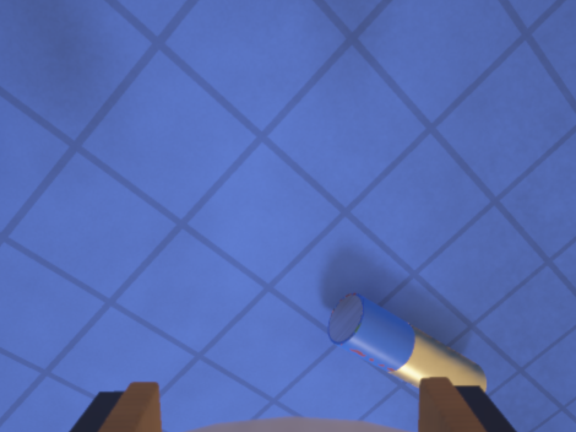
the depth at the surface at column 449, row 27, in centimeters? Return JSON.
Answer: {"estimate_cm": 13.3}
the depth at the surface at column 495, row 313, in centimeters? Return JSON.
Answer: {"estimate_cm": 18.3}
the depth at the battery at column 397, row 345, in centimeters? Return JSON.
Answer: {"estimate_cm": 15.7}
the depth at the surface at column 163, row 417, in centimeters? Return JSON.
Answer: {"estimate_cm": 18.1}
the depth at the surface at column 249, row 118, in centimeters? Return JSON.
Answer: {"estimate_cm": 13.5}
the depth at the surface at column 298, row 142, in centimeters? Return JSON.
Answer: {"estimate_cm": 14.1}
